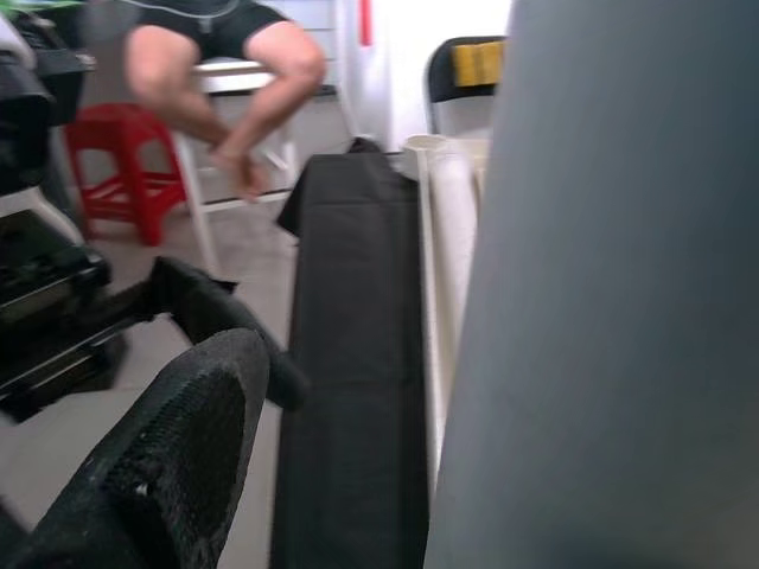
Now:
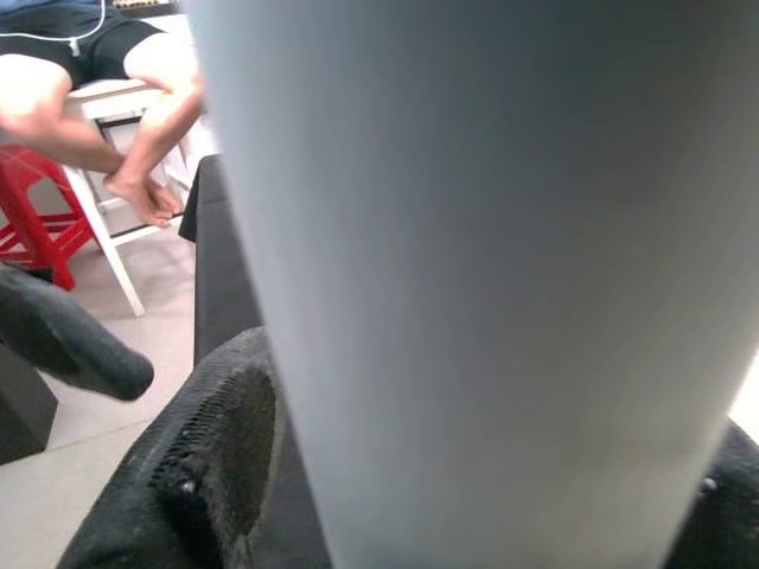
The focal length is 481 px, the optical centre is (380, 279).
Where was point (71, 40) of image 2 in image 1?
[206, 18]
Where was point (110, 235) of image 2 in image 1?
[204, 201]
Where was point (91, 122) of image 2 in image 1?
[208, 96]
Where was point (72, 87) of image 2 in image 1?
[197, 61]
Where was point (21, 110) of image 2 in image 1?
[150, 77]
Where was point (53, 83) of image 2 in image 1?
[182, 56]
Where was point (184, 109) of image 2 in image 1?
[292, 96]
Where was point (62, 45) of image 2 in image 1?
[196, 22]
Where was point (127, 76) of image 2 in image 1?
[246, 57]
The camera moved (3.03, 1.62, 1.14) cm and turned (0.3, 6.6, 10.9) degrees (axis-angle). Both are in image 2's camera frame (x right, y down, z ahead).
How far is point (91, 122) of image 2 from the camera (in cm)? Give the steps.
Match in image 1: (208, 96)
Lens distortion: small
Without the rotation = (208, 96) rotated by (-0.3, -6.6, -10.9) degrees = (109, 132)
Shift in x = 109 - 91 = 18 px
Pixels from centre = 109 - 380 = -271 px
Depth = (focal length * move right - pixels from centre * move ahead) / shift = (481 * 3.03 - (-271) * 1.14) / 18 = (1457.43 - (-308.94)) / 18 = 1766.37 / 18 = 98.1 cm
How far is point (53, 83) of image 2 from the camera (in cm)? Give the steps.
Match in image 1: (182, 56)
Lens distortion: small
Without the rotation = (182, 56) rotated by (-0.3, -6.6, -10.9) degrees = (73, 95)
Shift in x = 73 - 53 = 20 px
Pixels from centre = 73 - 380 = -307 px
Depth = (focal length * move right - pixels from centre * move ahead) / shift = (481 * 3.03 - (-307) * 1.14) / 20 = (1457.43 - (-349.98)) / 20 = 1807.41 / 20 = 90.4 cm
